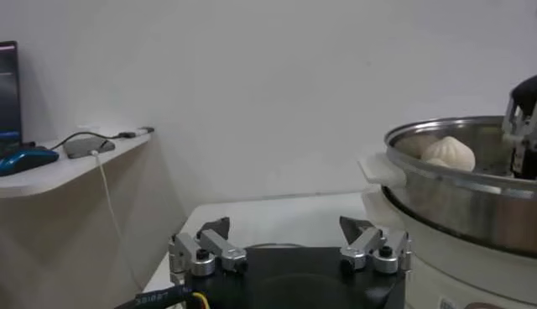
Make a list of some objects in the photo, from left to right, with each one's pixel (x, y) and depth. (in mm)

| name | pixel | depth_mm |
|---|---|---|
| blue computer mouse | [15, 161] | 452 |
| white shelf | [51, 176] | 426 |
| white steamed bun | [449, 149] | 424 |
| white electric cooker | [464, 190] | 263 |
| metal steamer pot | [487, 206] | 254 |

